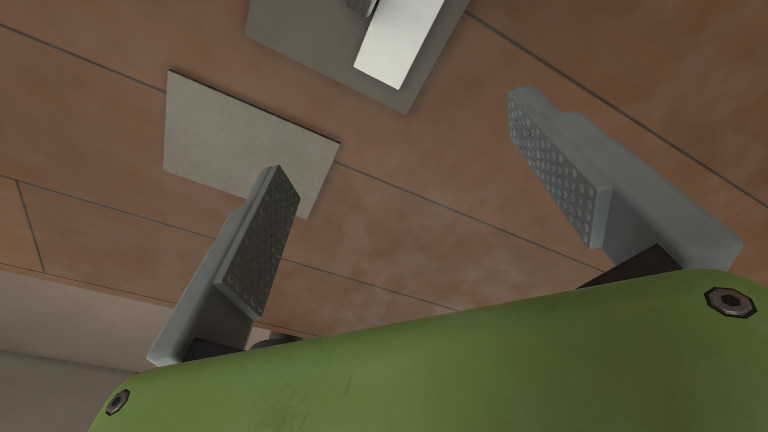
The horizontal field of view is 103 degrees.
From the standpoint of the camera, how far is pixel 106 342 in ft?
6.200

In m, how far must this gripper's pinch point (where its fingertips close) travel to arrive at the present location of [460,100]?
0.120

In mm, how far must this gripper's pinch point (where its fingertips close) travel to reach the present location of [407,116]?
109

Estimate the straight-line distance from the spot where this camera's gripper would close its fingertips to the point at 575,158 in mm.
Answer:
78

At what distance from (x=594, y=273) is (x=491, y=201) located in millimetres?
183

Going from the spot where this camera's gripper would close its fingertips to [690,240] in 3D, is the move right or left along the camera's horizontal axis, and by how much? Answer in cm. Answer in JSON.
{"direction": "right", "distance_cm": 5.2}

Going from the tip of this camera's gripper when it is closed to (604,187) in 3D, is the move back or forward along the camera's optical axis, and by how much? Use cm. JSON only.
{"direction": "back", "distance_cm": 7.0}

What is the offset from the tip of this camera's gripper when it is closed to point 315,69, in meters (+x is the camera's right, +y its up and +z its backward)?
(-0.050, 0.071, -0.068)

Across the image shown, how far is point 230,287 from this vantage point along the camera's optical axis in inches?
3.80

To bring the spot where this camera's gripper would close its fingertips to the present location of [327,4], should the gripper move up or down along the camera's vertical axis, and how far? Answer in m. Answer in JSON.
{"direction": "up", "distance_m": 0.099}

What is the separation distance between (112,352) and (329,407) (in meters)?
2.724

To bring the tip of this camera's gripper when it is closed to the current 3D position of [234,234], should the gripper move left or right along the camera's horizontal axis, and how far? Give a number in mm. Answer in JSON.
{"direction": "left", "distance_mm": 57}

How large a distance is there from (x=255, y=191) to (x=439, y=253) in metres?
0.245

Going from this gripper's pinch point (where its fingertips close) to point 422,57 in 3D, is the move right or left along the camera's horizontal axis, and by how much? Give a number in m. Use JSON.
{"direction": "right", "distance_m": 0.022}

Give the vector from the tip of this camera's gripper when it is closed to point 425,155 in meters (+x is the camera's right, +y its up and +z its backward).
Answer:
(0.032, 0.022, -0.119)

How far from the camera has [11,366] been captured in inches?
74.73

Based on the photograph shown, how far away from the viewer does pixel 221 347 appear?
78 millimetres

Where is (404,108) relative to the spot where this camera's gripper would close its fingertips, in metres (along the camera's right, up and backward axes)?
(0.012, 0.050, -0.086)

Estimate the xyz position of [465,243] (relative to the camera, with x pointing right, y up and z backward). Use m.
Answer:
(0.088, -0.030, -0.331)

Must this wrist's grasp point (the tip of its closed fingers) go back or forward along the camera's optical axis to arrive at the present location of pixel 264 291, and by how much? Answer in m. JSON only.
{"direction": "back", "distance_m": 0.031}
